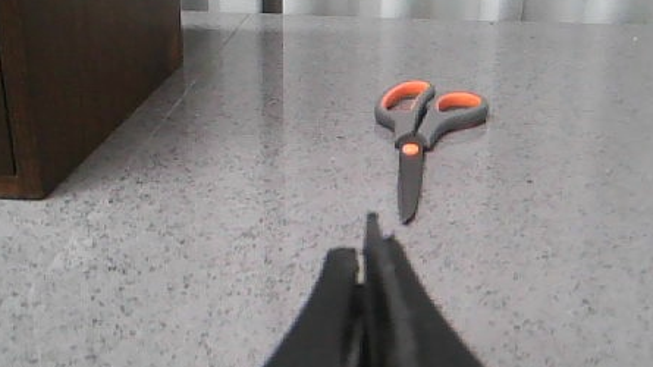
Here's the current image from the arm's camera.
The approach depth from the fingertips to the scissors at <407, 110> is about 38.8 cm.
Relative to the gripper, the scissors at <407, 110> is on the right.
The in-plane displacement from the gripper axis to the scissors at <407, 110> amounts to 3.2 cm right and 11.8 cm down.
